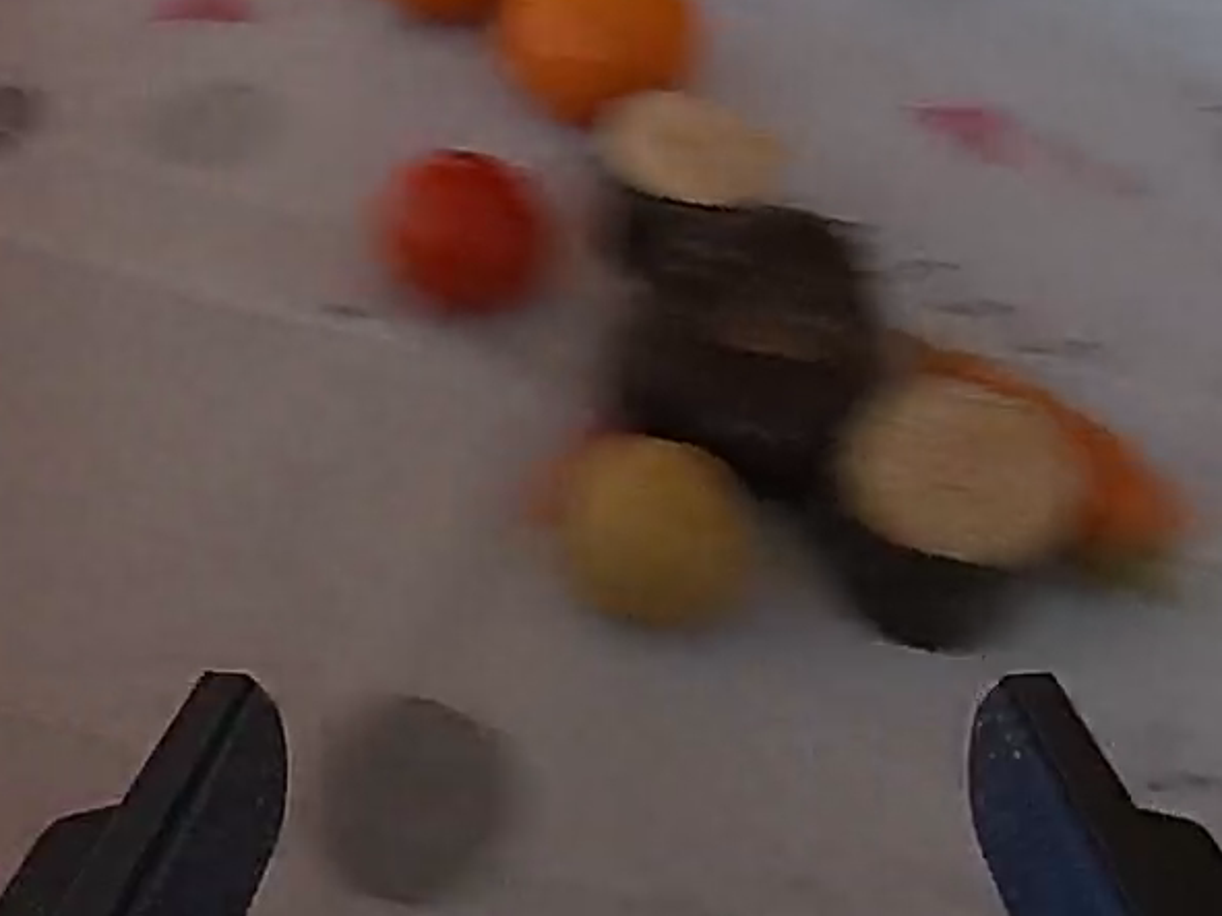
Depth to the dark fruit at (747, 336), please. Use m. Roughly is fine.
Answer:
Roughly 0.20m from the viewpoint.
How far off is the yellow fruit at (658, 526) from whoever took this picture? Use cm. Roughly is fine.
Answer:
Close to 18cm.
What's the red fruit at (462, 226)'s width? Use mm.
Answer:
I'd estimate 31mm.
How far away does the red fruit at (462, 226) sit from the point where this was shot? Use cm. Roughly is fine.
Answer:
22cm or so.
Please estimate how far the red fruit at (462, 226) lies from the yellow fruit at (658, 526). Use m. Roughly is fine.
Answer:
I'd say 0.07m.
